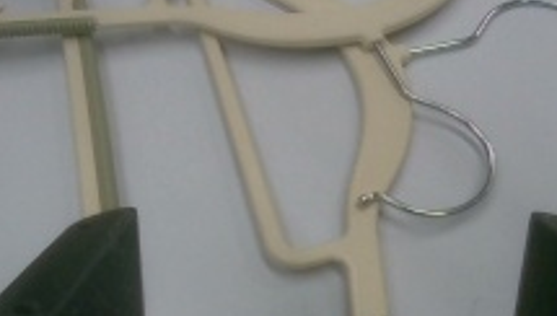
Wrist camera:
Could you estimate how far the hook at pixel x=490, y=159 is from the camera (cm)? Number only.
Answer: 19.5
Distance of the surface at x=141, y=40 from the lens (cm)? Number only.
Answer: 24.2
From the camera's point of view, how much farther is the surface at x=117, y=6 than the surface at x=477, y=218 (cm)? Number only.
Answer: 7.2
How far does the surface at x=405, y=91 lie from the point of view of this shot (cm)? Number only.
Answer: 21.3
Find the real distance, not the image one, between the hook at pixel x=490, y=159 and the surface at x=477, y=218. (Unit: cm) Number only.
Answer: 2.5
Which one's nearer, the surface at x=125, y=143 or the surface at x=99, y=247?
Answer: surface at x=99, y=247
